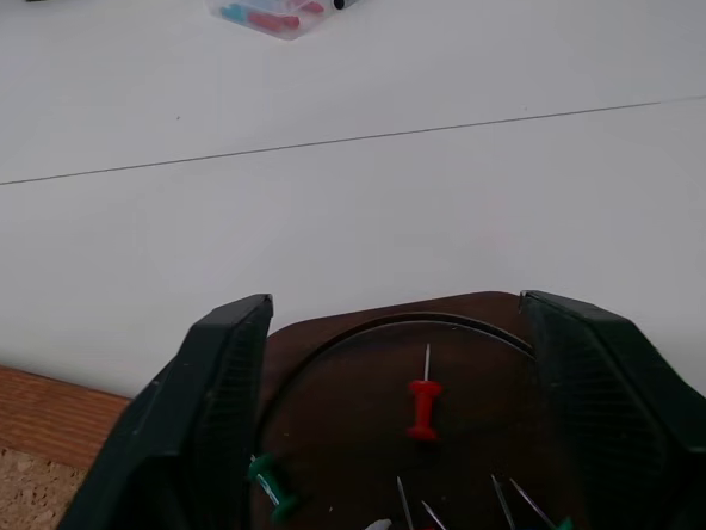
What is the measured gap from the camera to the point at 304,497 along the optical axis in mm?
111

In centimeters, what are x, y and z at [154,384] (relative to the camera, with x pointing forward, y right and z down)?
(6.6, -2.8, 1.7)

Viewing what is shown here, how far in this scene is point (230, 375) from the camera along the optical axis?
0.071 m

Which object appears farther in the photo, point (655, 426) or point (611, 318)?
point (611, 318)

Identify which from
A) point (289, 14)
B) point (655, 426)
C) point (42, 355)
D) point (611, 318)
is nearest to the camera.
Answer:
point (655, 426)

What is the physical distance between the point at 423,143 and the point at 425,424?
121 mm

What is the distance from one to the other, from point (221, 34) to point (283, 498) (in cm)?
25.9

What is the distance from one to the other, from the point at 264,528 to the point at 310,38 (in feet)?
0.793

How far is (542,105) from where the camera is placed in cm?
20.6

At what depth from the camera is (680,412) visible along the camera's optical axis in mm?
60

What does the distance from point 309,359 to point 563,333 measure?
0.234 feet

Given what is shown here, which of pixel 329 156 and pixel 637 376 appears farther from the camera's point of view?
pixel 329 156

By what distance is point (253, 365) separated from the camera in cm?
8.6

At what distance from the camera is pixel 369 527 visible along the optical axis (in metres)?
0.106

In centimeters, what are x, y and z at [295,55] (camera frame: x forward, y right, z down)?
(25.1, -3.1, -11.2)

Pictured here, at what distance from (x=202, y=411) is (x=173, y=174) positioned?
15.9 cm

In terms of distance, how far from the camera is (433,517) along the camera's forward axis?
4.22 inches

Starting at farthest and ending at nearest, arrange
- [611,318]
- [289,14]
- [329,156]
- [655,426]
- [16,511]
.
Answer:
[289,14], [329,156], [16,511], [611,318], [655,426]

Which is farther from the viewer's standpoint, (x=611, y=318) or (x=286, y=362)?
(x=286, y=362)

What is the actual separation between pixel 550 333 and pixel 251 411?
5.6 centimetres

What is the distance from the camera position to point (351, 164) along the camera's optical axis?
0.634 ft

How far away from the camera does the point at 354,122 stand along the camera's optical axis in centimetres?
21.1

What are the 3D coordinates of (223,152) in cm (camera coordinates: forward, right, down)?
(20.6, -5.7, -4.9)
